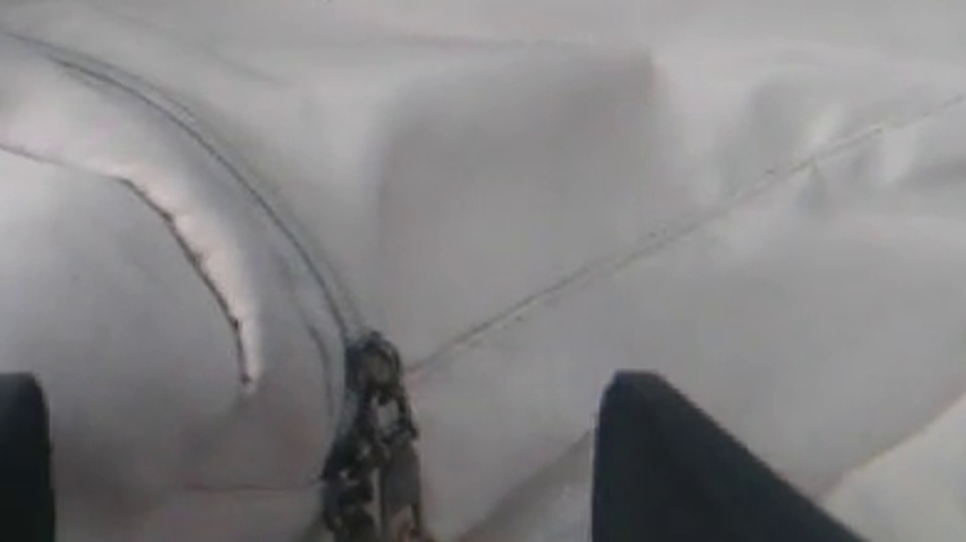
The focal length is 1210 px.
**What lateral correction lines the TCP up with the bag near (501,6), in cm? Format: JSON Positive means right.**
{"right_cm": 4.8}

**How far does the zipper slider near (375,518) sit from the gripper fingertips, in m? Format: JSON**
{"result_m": 0.098}

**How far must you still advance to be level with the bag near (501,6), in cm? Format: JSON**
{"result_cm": 20.6}

